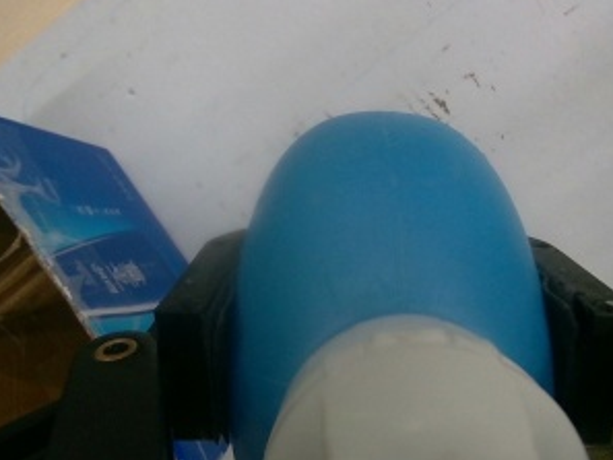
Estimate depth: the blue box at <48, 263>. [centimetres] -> 23.1 centimetres.
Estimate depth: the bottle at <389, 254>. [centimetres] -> 7.4 centimetres.
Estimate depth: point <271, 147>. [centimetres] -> 38.6 centimetres.
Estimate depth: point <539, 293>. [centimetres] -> 8.5 centimetres.
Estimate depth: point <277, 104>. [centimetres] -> 38.5 centimetres.
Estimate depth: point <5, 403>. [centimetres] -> 27.8 centimetres.
